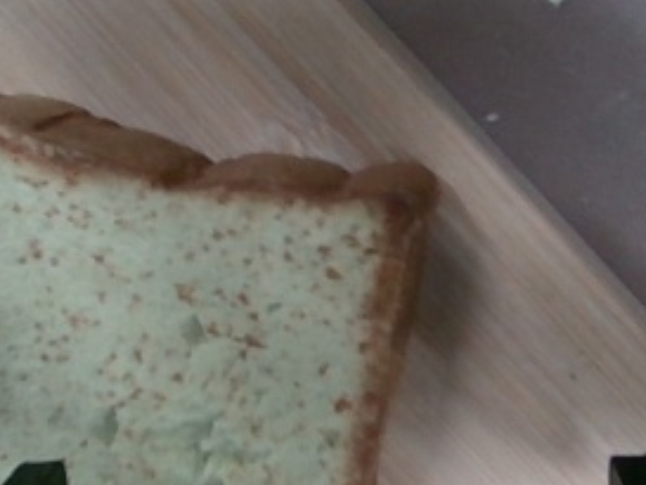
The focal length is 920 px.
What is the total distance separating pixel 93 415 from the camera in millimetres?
178

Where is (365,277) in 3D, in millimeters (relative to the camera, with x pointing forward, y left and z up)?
(157, -8, -6)

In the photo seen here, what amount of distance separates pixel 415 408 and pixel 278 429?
29 mm

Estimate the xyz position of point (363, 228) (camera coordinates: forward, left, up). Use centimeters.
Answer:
(15.5, -0.7, 0.3)

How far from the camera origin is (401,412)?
184 millimetres

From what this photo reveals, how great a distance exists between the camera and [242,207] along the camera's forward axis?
16.0 cm

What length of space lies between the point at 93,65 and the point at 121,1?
14 millimetres

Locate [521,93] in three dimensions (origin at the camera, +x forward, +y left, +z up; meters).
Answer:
(0.169, -0.038, 0.028)

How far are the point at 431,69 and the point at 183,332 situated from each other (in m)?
0.067

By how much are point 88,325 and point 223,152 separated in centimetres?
4.0

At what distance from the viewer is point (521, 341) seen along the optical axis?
173mm

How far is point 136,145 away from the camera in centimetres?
17.1

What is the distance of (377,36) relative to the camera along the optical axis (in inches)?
6.42

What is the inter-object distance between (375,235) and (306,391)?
0.032m

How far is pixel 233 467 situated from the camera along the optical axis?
174 millimetres

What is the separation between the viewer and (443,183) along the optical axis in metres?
0.167

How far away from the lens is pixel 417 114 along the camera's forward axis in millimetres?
165
